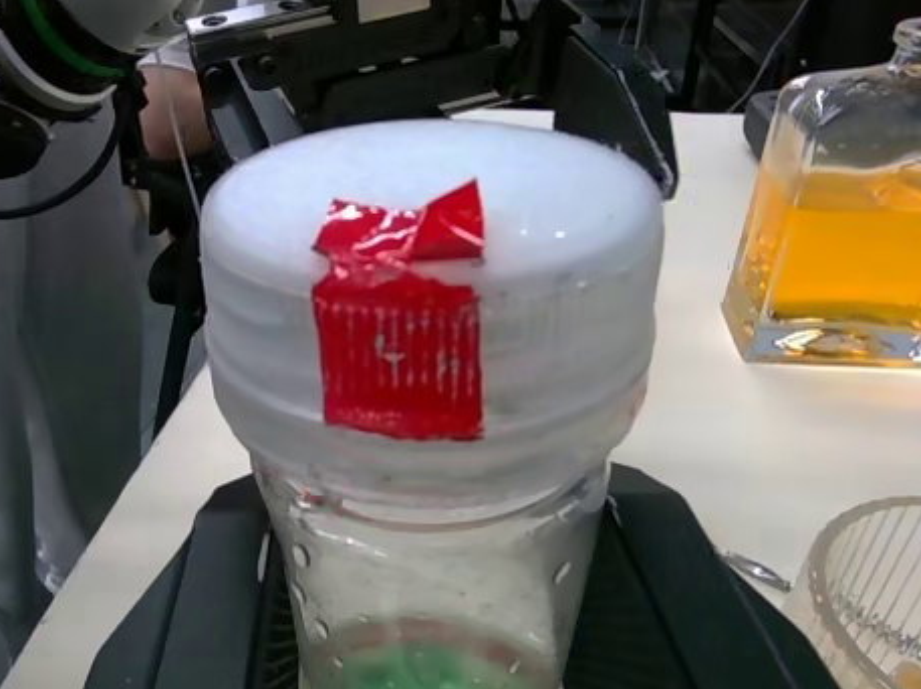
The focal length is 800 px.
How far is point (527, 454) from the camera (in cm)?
6.1
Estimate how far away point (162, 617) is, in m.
0.065
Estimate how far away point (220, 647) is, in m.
0.061
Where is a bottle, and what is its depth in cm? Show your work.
Position in the image: (863, 240)
Opposite edges: (851, 364), (863, 68)
Size in the image = √((863 - 851)² + (364 - 68)²) = 296 px
Actual size ≈ 12.8 cm
Distance = focal length × actual size / size in the image = 800 × 12.8 / 296 = 34.6 cm
